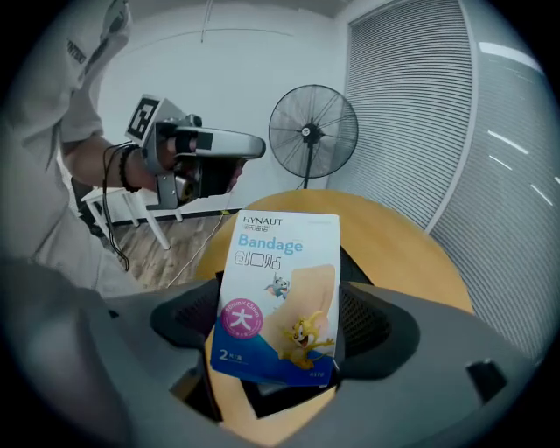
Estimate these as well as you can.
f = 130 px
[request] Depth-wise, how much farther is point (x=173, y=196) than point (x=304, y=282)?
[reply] approx. 7.3 centimeters
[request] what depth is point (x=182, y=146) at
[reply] approx. 12.1 centimeters
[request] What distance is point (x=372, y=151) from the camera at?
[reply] approx. 85.1 centimeters
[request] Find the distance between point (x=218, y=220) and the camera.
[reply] approx. 168.1 centimeters
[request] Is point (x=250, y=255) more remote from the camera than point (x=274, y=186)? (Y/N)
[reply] N
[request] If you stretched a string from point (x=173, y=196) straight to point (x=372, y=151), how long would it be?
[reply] approx. 123.7 centimeters
